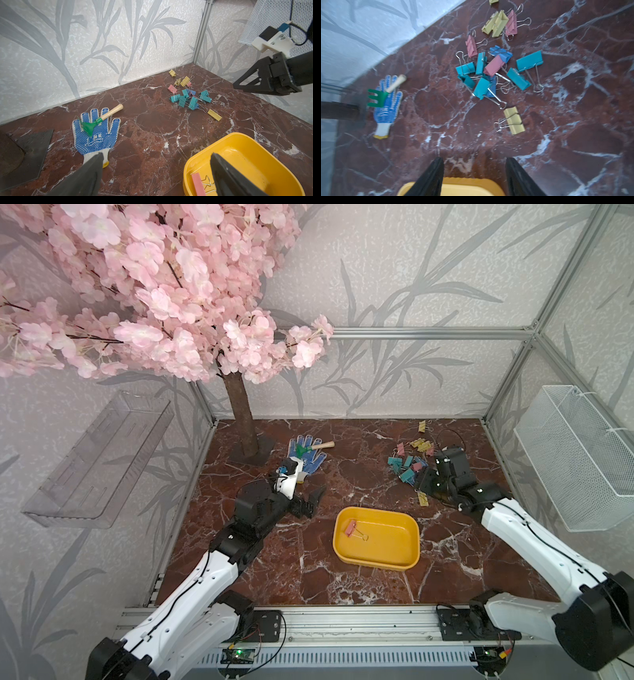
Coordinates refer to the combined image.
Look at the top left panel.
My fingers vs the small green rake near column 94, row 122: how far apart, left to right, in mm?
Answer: Left 215mm.
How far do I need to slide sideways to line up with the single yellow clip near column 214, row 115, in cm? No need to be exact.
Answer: Right 24cm.
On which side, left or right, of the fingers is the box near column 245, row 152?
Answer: Right.
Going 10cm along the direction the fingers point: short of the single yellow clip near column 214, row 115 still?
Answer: Yes.
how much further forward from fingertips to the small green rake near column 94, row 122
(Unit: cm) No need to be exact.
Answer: 25cm.
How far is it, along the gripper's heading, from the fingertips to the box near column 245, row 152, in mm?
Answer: 161mm.
